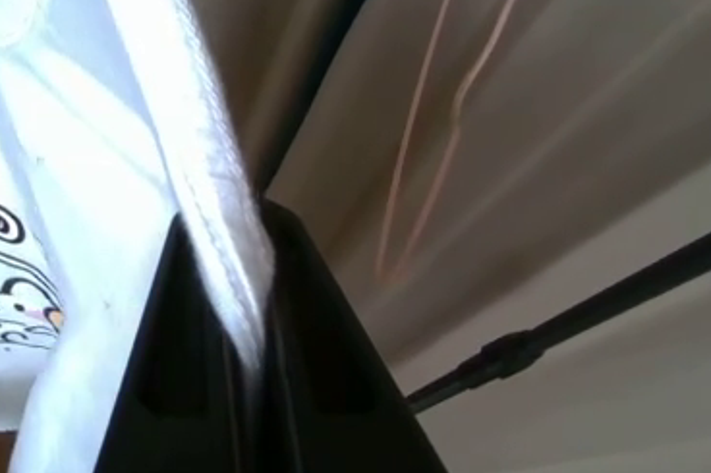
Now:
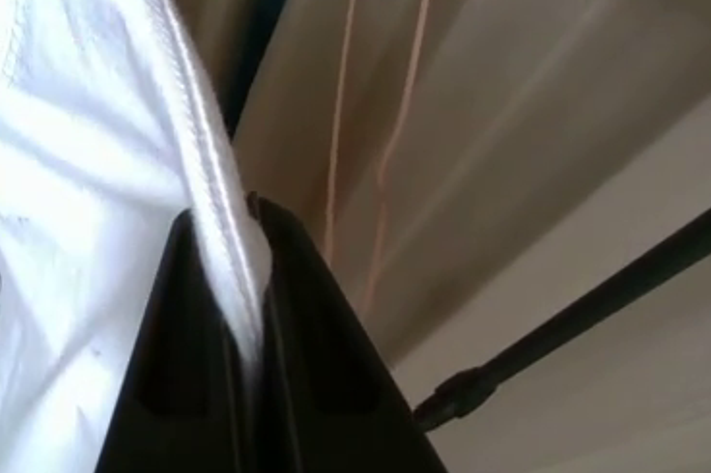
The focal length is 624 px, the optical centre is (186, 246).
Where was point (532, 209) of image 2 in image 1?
[612, 194]
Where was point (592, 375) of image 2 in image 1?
[644, 375]
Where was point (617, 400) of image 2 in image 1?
[665, 404]
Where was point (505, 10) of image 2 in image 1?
out of view
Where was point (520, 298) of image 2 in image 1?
[583, 285]
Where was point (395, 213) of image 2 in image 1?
[470, 183]
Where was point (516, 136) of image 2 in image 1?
[610, 116]
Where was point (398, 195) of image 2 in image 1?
[477, 166]
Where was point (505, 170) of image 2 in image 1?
[591, 151]
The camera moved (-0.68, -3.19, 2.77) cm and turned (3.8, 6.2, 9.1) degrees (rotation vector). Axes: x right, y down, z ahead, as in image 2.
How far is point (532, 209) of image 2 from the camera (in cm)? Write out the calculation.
Same point in image 1: (612, 194)
Lens distortion: too large to triangulate
Depth by eye ≈ 60.9 cm
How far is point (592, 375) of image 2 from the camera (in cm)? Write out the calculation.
Same point in image 1: (644, 375)
Lens distortion: too large to triangulate
Depth by eye ≈ 67.6 cm
